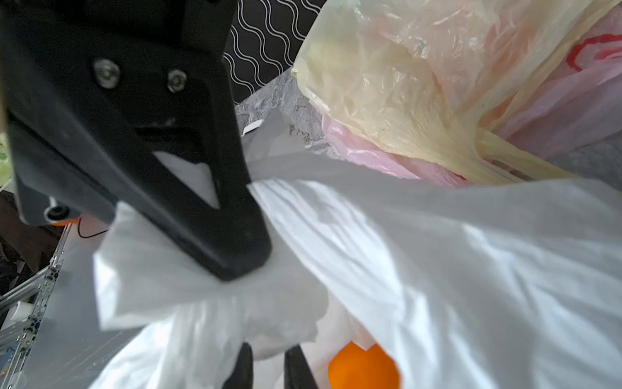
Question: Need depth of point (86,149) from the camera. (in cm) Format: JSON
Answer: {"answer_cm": 5.7}

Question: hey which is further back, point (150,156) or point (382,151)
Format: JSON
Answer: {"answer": "point (382,151)"}

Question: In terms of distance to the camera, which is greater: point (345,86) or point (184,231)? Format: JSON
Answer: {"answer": "point (345,86)"}

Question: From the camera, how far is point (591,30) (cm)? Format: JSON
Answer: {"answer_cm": 30.7}

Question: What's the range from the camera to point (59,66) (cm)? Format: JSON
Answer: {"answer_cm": 5.7}

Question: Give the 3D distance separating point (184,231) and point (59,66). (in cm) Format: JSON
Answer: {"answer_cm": 4.7}

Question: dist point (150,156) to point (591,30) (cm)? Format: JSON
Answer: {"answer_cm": 40.7}

